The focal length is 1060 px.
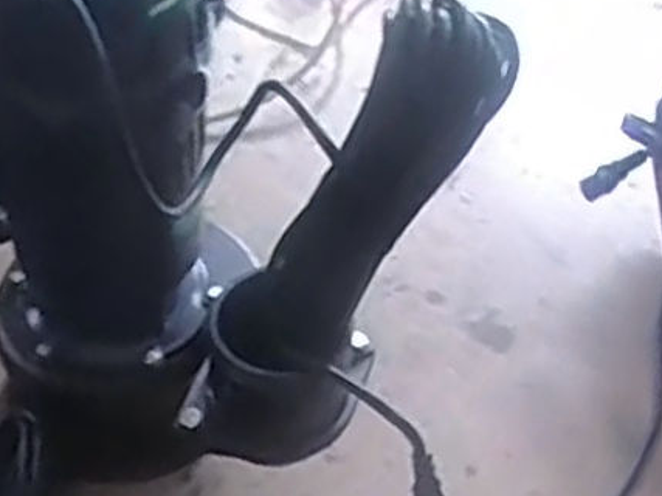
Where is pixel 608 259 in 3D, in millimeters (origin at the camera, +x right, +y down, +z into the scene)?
(273, 11, 1043)

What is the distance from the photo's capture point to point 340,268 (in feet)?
2.337

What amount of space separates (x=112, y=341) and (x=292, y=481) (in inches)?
7.34

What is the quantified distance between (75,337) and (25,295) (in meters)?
0.064

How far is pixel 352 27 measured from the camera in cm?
129.7

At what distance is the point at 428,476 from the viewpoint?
700 millimetres

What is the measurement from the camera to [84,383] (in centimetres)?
77.6

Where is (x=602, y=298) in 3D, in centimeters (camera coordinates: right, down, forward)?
(25.7, 4.8, 100.5)

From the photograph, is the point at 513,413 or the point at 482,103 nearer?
the point at 482,103

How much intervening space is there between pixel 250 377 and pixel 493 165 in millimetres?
490

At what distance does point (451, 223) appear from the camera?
1.059 meters

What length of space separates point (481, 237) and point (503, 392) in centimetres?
17.5

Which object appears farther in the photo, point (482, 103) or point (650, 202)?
point (650, 202)

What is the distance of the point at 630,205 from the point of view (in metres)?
1.094

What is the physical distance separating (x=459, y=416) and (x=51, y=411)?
1.083ft

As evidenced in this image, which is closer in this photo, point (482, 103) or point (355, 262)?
point (482, 103)

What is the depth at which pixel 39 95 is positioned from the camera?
61.5 cm

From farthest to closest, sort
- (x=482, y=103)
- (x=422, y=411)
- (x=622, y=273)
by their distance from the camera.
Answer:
(x=622, y=273) > (x=422, y=411) > (x=482, y=103)

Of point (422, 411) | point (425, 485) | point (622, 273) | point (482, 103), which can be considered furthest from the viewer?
point (622, 273)

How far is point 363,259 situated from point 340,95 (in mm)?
532

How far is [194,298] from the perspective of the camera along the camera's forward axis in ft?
2.780

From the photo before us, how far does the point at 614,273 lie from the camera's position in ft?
3.394

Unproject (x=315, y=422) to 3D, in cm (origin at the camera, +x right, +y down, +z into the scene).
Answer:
(-1.0, 11.4, 70.6)
